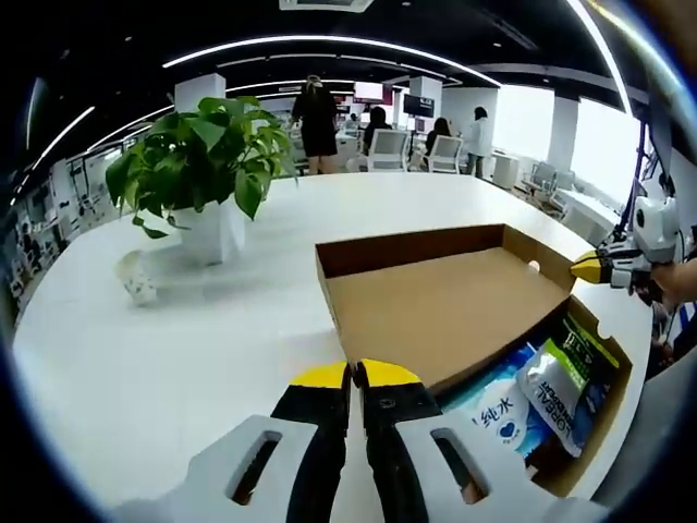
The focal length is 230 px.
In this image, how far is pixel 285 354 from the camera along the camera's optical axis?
249 millimetres

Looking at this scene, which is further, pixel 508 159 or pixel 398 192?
pixel 508 159

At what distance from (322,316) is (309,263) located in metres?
0.127

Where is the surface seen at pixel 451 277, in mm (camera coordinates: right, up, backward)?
(109, -20, -247)

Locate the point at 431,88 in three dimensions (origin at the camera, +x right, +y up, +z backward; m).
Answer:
(2.127, 4.803, -4.889)

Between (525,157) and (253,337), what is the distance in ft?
18.479

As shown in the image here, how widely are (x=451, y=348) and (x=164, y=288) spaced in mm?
465

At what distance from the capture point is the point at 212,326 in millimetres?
270

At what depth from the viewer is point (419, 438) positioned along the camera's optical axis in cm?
4.9

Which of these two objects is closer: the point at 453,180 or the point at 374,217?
the point at 374,217

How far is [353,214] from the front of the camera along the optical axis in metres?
0.584

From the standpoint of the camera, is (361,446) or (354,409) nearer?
(361,446)

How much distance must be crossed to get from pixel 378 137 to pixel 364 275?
7.883 ft

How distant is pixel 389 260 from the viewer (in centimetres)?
26.2

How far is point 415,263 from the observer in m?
0.271

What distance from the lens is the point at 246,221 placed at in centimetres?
54.3

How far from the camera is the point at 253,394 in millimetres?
200
